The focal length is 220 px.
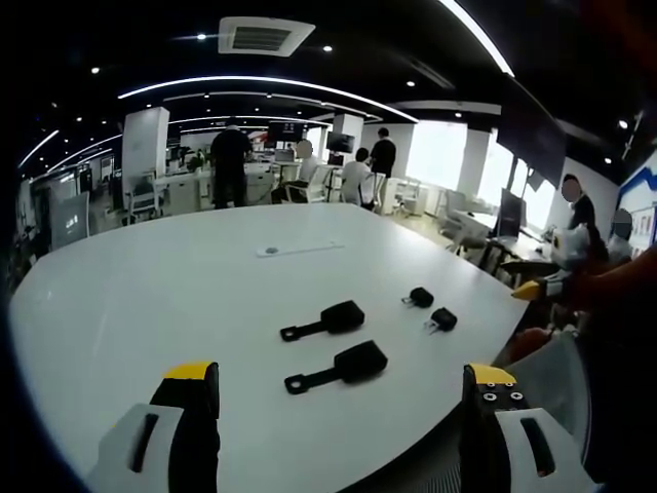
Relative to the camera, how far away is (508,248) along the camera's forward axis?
723 mm

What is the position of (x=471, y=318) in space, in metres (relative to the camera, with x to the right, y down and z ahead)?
(0.334, 0.144, 0.459)

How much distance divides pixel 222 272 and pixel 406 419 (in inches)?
20.32

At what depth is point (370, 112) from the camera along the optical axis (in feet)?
18.215

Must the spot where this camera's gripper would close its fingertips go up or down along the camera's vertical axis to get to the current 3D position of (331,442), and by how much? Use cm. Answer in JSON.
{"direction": "down", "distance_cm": 16.8}

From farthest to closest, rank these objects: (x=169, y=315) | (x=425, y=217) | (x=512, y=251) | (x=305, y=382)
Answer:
(x=425, y=217)
(x=512, y=251)
(x=169, y=315)
(x=305, y=382)

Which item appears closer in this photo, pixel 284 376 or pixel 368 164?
pixel 284 376

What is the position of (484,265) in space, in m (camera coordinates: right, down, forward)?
(0.803, 0.022, 1.008)

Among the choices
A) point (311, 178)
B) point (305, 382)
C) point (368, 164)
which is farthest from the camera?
point (368, 164)

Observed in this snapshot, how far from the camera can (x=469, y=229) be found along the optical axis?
216.1cm

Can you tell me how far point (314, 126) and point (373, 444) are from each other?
724.9cm

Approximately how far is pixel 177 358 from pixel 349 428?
0.289m

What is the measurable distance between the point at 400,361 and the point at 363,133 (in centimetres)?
762.6

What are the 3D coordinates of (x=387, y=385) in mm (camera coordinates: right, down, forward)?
(76, 193, 292)

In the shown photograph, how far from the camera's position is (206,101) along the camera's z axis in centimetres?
395.0

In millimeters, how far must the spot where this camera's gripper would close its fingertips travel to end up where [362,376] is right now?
227

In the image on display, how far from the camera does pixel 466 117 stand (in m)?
3.774

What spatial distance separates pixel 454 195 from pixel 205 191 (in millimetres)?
3640

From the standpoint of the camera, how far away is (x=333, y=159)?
4243 mm

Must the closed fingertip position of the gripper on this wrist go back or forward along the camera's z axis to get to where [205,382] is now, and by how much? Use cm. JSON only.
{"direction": "back", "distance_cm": 4.1}

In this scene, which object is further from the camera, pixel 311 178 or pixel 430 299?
pixel 311 178

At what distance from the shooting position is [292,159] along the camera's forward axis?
344.4cm

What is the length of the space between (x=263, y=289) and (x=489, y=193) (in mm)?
5176

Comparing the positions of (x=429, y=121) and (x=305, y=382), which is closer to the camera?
(x=305, y=382)

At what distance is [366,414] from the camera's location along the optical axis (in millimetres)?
245

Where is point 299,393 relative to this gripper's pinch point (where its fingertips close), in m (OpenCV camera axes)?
(-0.059, 0.129, 0.148)

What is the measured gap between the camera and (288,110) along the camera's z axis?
5768mm
